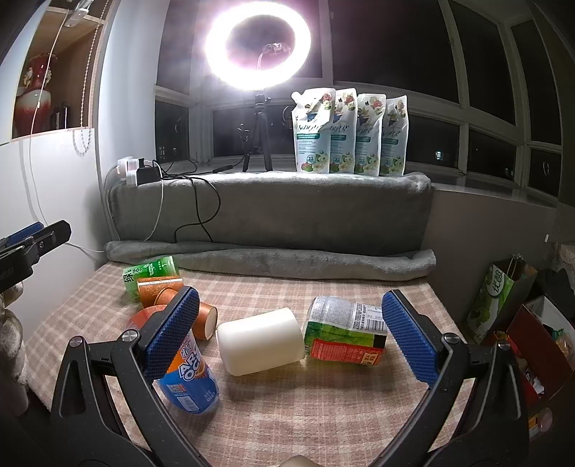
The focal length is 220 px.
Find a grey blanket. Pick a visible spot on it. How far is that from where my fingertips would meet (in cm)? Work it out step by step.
Where the fingertips would meet: pixel (290, 288), depth: about 12.9 cm
Grey blanket: pixel (224, 258), depth: about 44.2 cm
Forward = object depth - fingertip depth = 44.2 - 12.9 = 31.3 cm
Right of the fingertips: about -13.3 cm
Down from the fingertips: about 2.8 cm
Straight-line distance = sqrt(forward^2 + right^2 + down^2) = sqrt(31.3^2 + (-13.3)^2 + 2.8^2) = 34.1 cm
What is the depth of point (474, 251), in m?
0.428
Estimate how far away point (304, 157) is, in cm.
51.8
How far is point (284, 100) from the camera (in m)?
1.018
